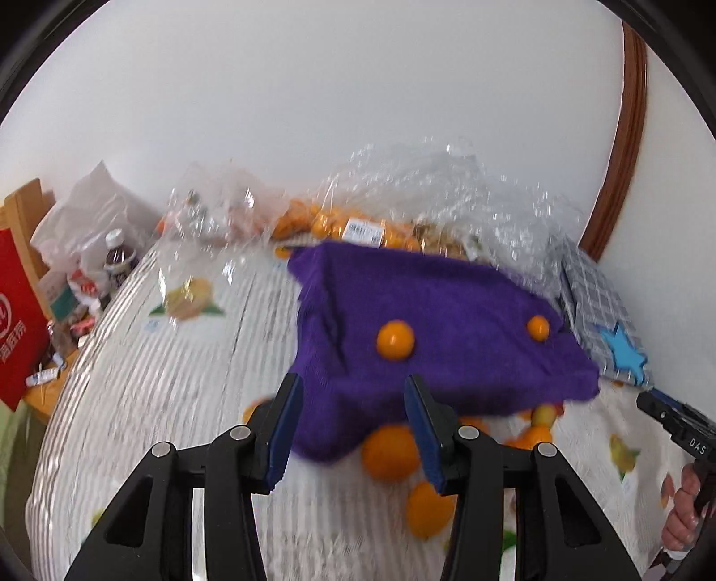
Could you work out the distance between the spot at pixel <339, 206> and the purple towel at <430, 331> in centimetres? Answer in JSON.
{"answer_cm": 24.2}
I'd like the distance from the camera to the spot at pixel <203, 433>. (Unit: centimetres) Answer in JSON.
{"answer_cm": 16.5}
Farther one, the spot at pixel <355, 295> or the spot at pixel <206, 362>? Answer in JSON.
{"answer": "spot at pixel <355, 295>"}
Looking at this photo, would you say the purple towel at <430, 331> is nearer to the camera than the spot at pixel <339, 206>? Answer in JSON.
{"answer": true}
